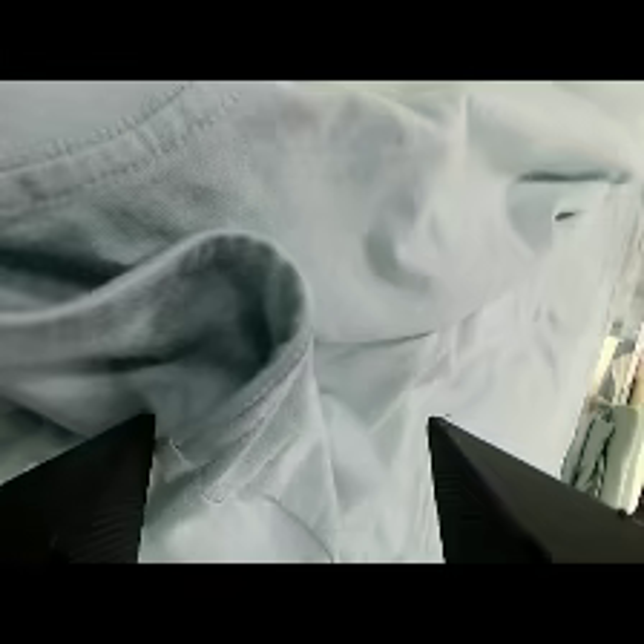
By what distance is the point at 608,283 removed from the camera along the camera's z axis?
599 mm

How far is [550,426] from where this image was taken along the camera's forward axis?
1.826 ft

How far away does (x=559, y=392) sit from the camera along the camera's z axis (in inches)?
21.72

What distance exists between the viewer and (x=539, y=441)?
54.3 centimetres

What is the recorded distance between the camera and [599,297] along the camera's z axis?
1.923ft

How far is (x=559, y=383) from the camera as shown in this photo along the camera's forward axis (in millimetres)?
545

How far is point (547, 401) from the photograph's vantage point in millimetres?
532

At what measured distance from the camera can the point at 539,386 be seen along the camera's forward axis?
50.2 cm

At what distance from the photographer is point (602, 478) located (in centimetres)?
81.5
